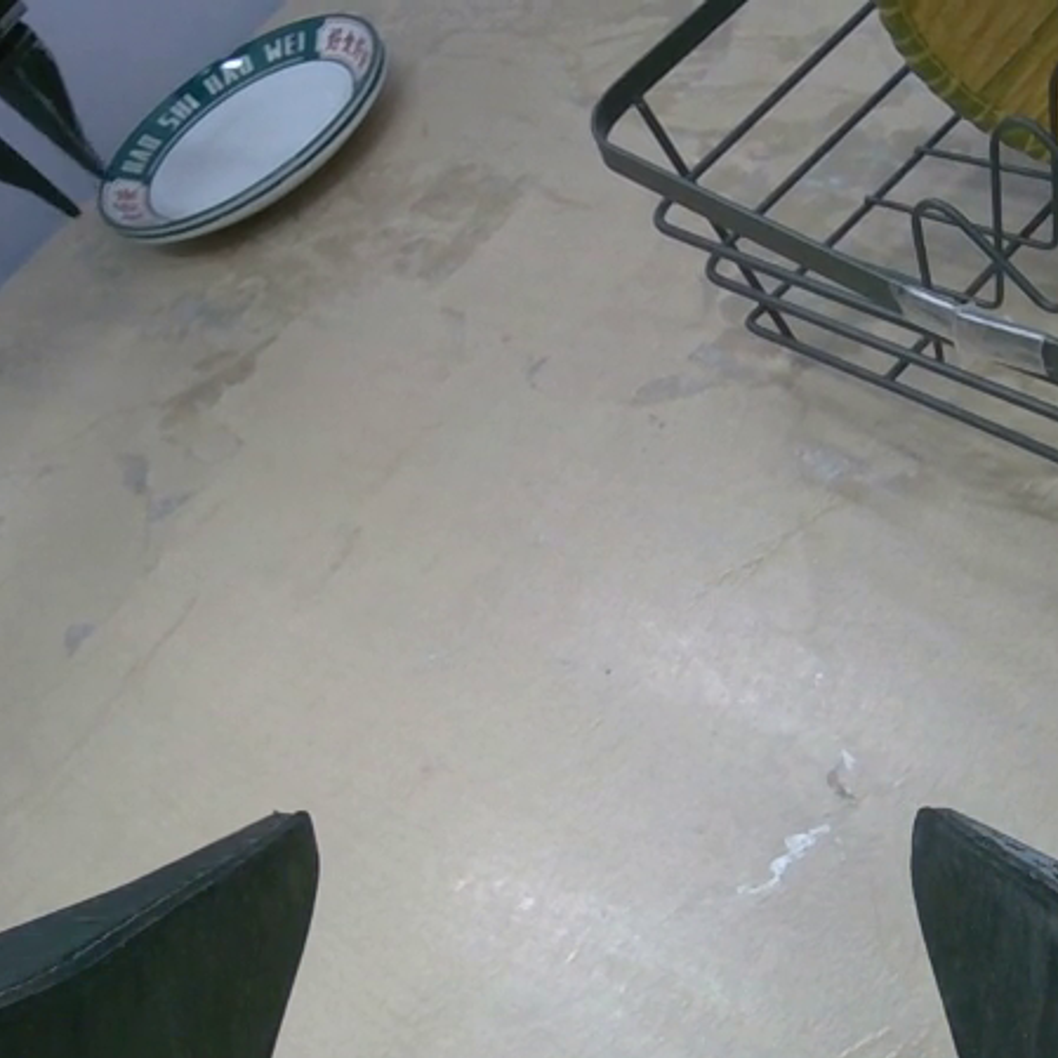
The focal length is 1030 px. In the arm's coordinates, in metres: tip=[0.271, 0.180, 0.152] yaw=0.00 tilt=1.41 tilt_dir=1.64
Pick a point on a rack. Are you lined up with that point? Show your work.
Rack: at (863, 222)
Where the gripper would land if lowered straight down: (824, 1048)
Offset right in the picture ≈ 0.058 m
Offset up in the picture ≈ 0.296 m
Picture right, in the arm's axes = (cos(yaw), sin(yaw)) = (cos(0.00), sin(0.00)) = (1.000, 0.000)
Picture up, in the arm's axes = (-sin(yaw), cos(yaw)) = (0.000, 1.000)
Move = offset right × picture right + offset up × picture up = 0.058 × (1.000, 0.000) + 0.296 × (0.000, 1.000) = (0.058, 0.296) m
Goal = tip + move = (0.271, 0.180) + (0.058, 0.296) = (0.329, 0.476) m
Length of the move = √(0.058² + 0.296²) = 0.302 m
Lined up (within 0.02 m)? 0.302 ≥ 0.02, so no
